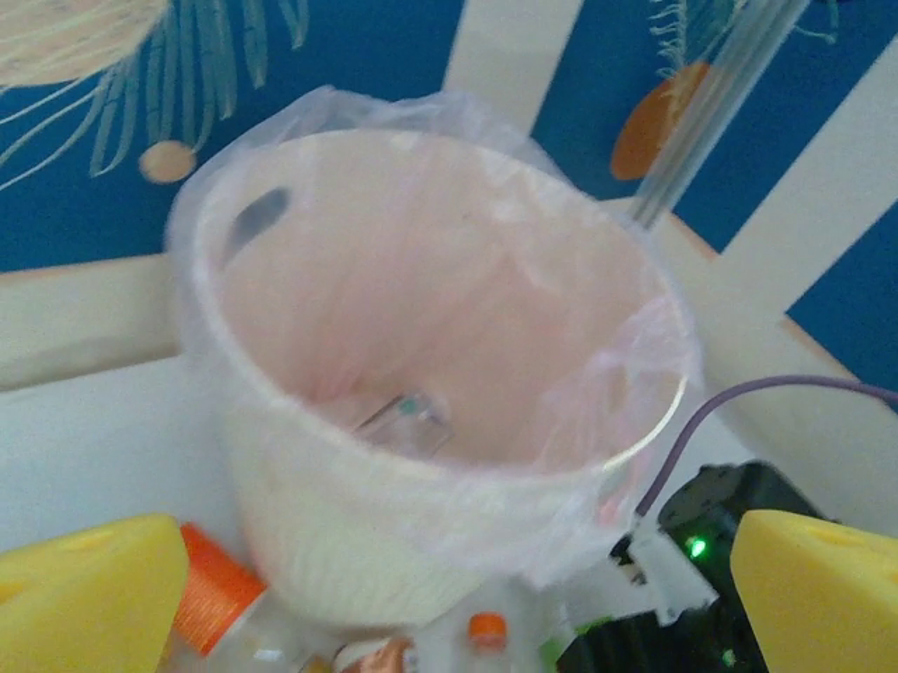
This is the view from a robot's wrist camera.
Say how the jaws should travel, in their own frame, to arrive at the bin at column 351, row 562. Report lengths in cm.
You'd move 5.3 cm left, 15.5 cm down and 13.4 cm forward.
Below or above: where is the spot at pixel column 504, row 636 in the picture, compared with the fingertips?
In the picture, the spot at pixel column 504, row 636 is below the fingertips.
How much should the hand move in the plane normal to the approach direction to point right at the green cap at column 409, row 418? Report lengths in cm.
Shift 4.3 cm left and 22.4 cm down.
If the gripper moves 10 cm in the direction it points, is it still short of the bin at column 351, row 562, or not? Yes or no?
Yes.
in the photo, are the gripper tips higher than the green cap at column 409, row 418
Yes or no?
No.
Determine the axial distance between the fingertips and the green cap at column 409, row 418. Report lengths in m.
About 0.367 m, forward only.
